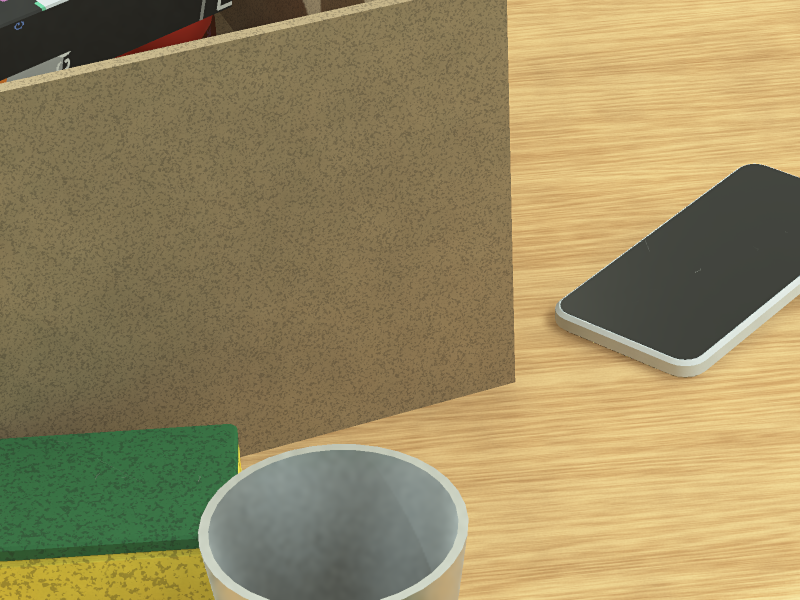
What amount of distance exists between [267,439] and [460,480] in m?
0.07

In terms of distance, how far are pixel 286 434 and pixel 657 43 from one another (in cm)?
34.3

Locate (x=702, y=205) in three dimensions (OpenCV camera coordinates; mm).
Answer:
(125, -39, 1042)

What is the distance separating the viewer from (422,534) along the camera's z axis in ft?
2.56

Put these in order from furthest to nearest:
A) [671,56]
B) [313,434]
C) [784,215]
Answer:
[671,56]
[784,215]
[313,434]

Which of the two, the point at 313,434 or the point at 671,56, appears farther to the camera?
the point at 671,56

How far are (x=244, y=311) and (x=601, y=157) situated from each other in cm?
25.5

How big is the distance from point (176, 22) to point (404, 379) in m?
0.17

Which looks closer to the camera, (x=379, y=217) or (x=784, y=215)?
(x=379, y=217)

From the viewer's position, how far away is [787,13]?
1199 mm

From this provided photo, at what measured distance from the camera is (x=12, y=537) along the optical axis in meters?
0.83

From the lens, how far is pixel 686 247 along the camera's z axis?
101.6 cm

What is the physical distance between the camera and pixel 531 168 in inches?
42.89

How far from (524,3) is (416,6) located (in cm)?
37.0

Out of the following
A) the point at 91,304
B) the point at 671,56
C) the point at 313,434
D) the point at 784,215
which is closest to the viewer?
the point at 91,304

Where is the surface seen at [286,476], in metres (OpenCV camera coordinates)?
(-0.035, 0.055, 0.782)

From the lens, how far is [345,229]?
89.2 centimetres

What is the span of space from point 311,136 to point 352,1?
16.2cm

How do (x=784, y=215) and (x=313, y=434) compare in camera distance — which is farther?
(x=784, y=215)

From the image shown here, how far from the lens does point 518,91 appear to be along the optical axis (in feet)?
3.76

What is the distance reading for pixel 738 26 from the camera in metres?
1.19

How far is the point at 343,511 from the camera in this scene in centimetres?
79.1

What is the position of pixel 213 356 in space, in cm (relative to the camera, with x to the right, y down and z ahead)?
(-6.7, 2.0, 89.8)
